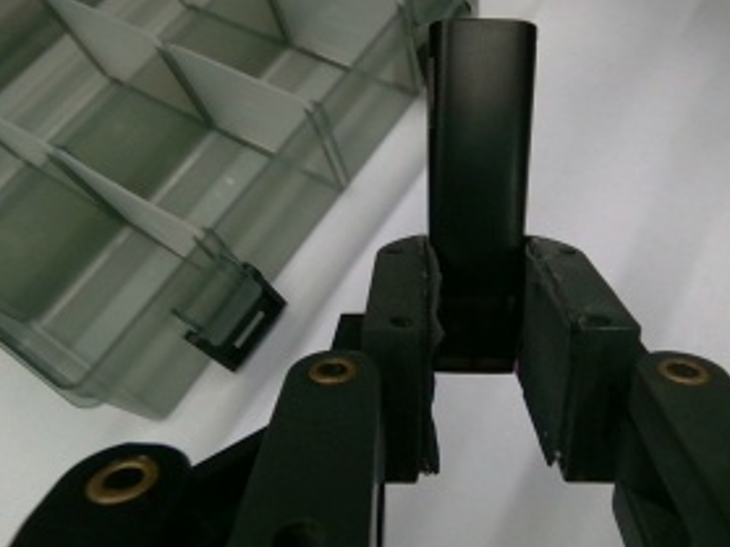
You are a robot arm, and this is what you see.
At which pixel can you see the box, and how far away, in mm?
(x=105, y=218), 213 millimeters

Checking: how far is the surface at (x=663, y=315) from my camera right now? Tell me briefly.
Around 158 millimeters.

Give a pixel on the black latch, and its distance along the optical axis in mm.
(x=234, y=323), 165 millimeters

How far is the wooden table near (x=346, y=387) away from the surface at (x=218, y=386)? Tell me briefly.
I can't see the wooden table here.

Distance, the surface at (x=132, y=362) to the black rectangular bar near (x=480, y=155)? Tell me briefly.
I get 106 millimeters.

